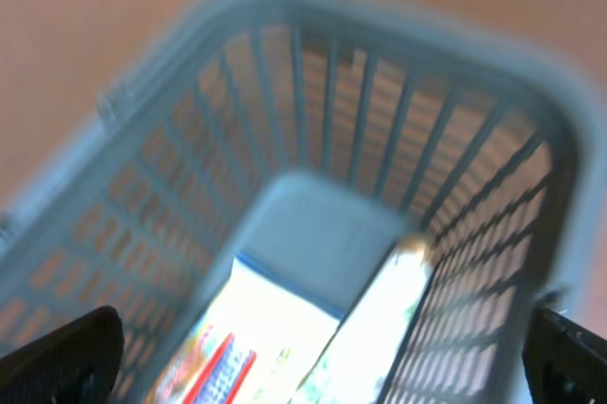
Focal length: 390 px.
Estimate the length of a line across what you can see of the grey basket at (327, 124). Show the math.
Physical span ≈ 33.1 cm
Edges: (23, 193), (605, 196)
Apparent span = sqrt((605 - 23)^2 + (196 - 193)^2) = 582 px
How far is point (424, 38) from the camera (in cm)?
27.1
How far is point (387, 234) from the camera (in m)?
0.468
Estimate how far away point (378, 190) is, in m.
0.450
